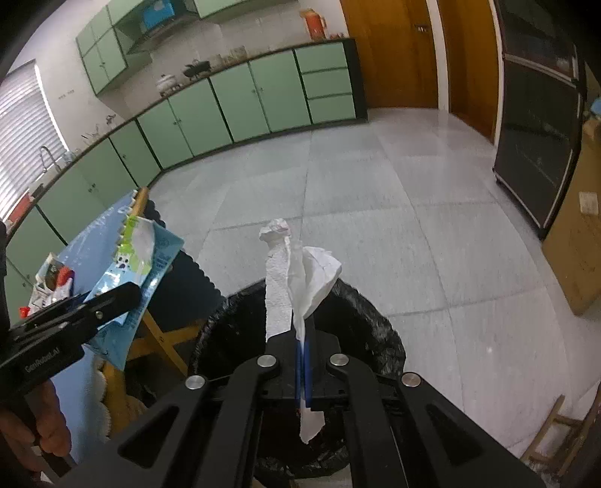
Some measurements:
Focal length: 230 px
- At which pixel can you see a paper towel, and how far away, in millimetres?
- (293, 285), 112 millimeters
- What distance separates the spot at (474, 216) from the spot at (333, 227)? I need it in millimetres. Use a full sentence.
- From the spot at (474, 216) to the spot at (333, 227) it is 650 millimeters.
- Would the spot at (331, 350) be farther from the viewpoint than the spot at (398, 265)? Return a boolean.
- False
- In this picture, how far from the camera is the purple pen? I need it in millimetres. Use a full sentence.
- No purple pen in view, so I can't say.
